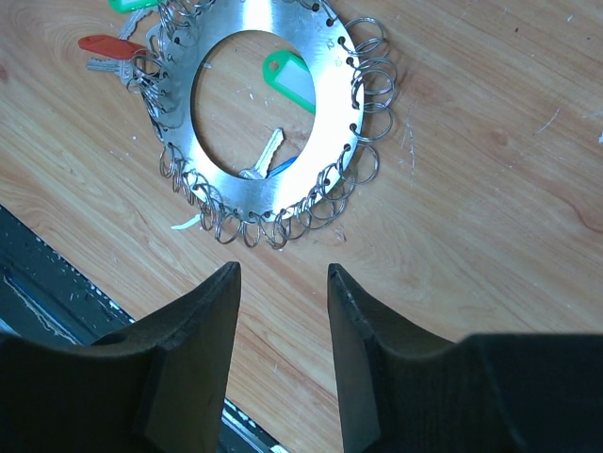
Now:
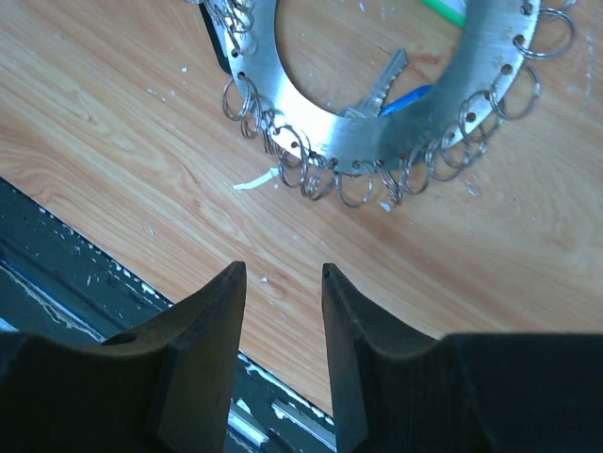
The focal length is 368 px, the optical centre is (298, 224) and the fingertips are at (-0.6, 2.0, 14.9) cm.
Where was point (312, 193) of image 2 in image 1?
[222, 235]
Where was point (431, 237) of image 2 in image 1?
[313, 273]
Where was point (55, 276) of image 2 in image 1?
[47, 292]
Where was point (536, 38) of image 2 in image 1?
[372, 124]
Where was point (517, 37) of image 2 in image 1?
[352, 124]
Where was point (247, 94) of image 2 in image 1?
[172, 158]
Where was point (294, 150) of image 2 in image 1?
[208, 202]
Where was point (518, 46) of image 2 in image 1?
[353, 131]
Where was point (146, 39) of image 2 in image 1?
[108, 114]
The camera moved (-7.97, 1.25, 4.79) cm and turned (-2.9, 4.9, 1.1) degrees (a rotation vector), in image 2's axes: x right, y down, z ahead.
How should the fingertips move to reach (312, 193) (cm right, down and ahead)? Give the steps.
In image 1: (222, 235)
Lens distortion: small
Without the rotation = (222, 235) rotated by (2.9, -4.9, -1.1) degrees = (189, 218)
Disparity in x = 189 - 312 = -123 px
Pixels from centre = 189 - 298 = -109 px
Depth = (focal length * move right - pixels from centre * move ahead) / disparity = (368 * (-7.97) - (-109) * 4.79) / (-123) = (-2932.96 - (-522.11)) / (-123) = -2410.85 / (-123) = 19.6 cm
Right of the camera = (x - centre x) * depth / focal length = (312 - 298) * 19.6 / 368 = 0.7 cm
Down from the camera = (y - centre y) * depth / focal length = (193 - 224) * 19.6 / 368 = -1.7 cm
From the fingertips = (right, down, depth) - fingertips = (0.7, -1.7, 19.6) - (-0.6, 2.0, 14.9) = (1.3, -3.7, 4.7) cm
Would the fingertips close on that exact spot? no
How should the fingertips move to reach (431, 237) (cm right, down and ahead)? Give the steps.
In image 1: (313, 273)
Lens distortion: small
Without the rotation = (313, 273) rotated by (2.9, -4.9, -1.1) degrees = (282, 254)
Disparity in x = 282 - 431 = -149 px
Pixels from centre = 282 - 298 = -16 px
Depth = (focal length * move right - pixels from centre * move ahead) / disparity = (368 * (-7.97) - (-16) * 4.79) / (-149) = (-2932.96 - (-76.64)) / (-149) = -2856.32 / (-149) = 19.2 cm
Right of the camera = (x - centre x) * depth / focal length = (431 - 298) * 19.2 / 368 = 6.9 cm
Down from the camera = (y - centre y) * depth / focal length = (237 - 224) * 19.2 / 368 = 0.7 cm
From the fingertips = (right, down, depth) - fingertips = (6.9, 0.7, 19.2) - (-0.6, 2.0, 14.9) = (7.5, -1.3, 4.3) cm
Would the fingertips close on that exact spot? no
